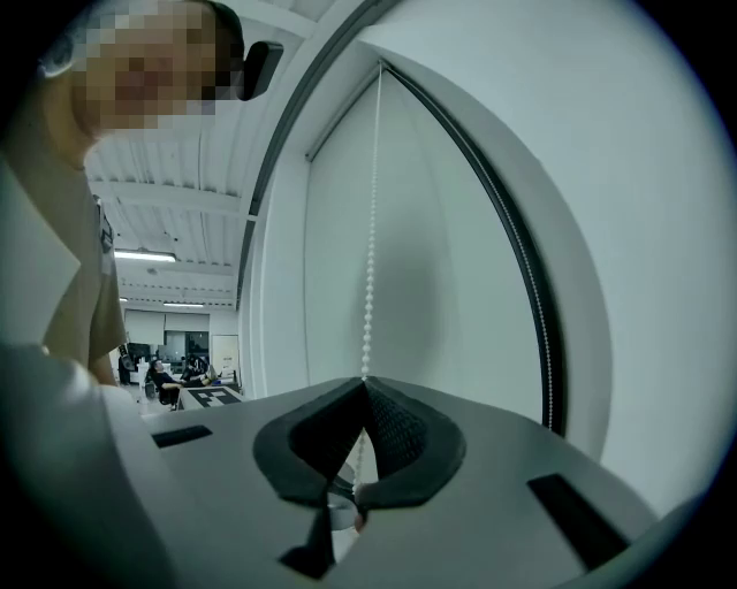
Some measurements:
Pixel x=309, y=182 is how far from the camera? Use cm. 96.6
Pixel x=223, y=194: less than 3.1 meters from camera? Yep.
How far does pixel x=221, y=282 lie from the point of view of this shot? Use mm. 3570
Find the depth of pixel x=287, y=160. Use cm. 90.0
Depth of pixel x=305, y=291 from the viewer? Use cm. 77.1
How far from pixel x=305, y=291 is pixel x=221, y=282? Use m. 4.302
